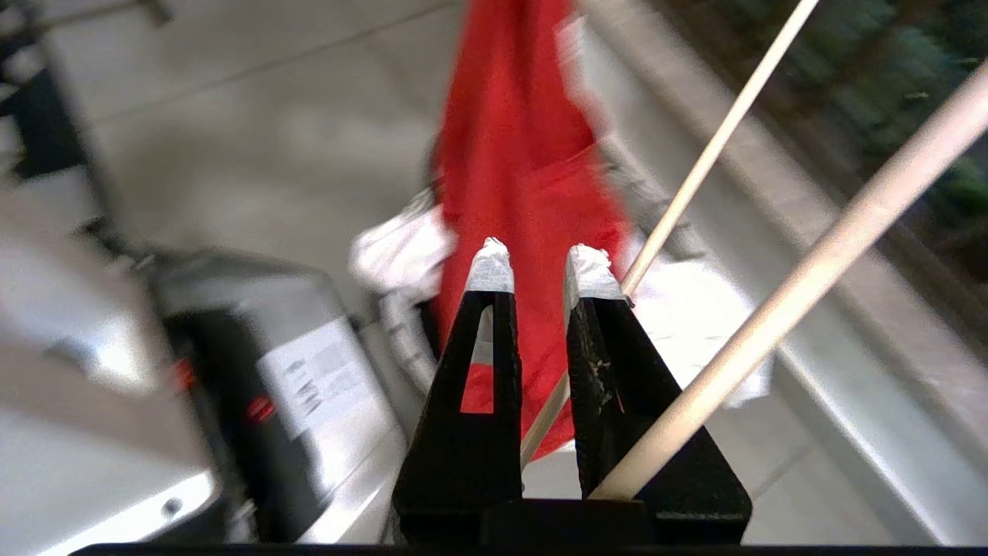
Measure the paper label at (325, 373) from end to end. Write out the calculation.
Actual size ~ 10.8 cm
Edge pixels: (274, 398), (364, 355)
Size in pixels = sqrt((364 - 274)**2 + (398 - 355)**2) = 100 px
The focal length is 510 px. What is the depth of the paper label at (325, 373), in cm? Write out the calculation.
Distance = focal length * actual size / size in pixels = 510 * 10.8 / 100 = 55.1 cm
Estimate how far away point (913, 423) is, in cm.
71.3
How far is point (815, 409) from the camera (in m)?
0.848
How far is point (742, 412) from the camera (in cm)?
89.0
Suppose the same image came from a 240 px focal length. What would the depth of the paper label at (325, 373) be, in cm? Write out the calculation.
Distance = focal length * actual size / size in pixels = 240 * 10.8 / 100 = 25.9 cm
